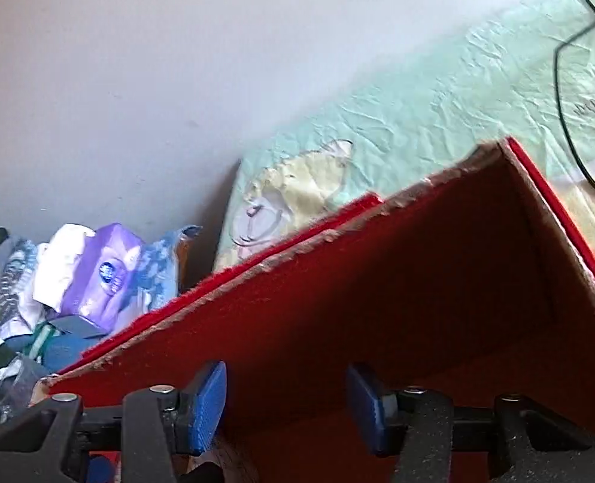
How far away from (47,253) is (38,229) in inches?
8.99

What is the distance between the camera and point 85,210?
0.69 m

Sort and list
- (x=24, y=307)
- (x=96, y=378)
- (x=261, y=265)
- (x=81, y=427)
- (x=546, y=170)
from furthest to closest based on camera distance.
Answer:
(x=24, y=307) > (x=546, y=170) > (x=96, y=378) > (x=261, y=265) > (x=81, y=427)

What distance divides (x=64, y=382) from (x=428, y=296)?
0.699 ft

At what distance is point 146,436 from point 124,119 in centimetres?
57.1

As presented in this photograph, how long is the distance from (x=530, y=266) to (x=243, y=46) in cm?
42.9

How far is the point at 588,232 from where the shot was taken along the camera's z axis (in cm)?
22.6

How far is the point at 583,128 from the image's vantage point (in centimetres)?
27.2

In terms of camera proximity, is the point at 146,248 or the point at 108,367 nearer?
the point at 108,367

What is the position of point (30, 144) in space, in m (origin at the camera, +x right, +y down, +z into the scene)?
(-0.410, -0.154, 0.590)

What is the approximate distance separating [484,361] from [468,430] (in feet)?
0.50

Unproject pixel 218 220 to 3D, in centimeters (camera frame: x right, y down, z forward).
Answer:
(-12.2, -3.3, 68.8)

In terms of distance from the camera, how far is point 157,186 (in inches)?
25.43

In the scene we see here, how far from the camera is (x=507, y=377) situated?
8.16 inches

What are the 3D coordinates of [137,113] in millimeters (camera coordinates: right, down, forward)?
(-214, -174, 557)

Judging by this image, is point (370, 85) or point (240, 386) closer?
point (240, 386)

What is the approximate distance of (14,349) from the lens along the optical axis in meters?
0.54

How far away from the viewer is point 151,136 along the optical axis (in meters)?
0.58

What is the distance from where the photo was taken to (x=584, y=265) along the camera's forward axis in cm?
9.2

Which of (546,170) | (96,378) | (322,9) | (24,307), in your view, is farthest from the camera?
(24,307)

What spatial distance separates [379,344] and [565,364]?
0.10m

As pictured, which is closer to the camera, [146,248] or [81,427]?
[81,427]

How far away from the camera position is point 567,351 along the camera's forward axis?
0.19 m
